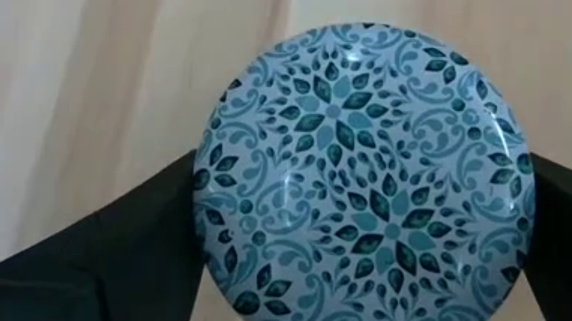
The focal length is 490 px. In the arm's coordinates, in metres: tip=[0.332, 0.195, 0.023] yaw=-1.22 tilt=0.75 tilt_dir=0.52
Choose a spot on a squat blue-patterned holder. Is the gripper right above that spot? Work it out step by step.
Squat blue-patterned holder: pixel (364, 207)
Where the gripper would land: (368, 176)
Error right in the picture ≈ 0.000 m
Error up in the picture ≈ -0.011 m
Picture right, in the arm's axes = (cos(yaw), sin(yaw)) = (cos(-1.22), sin(-1.22)) = (0.344, -0.939)
Picture up, in the arm's axes = (-sin(yaw), cos(yaw)) = (0.939, 0.344)
Move = error right × picture right + error up × picture up = 0.000 × (0.344, -0.939) + (-0.011) × (0.939, 0.344) = (-0.010, -0.004) m
New position = tip + move = (0.332, 0.195) + (-0.010, -0.004) = (0.322, 0.191) m
Distance to move = √((-0.010)² + (-0.004)²) = 0.011 m
Lined up (within 0.02 m)? 0.011 < 0.02, so yes
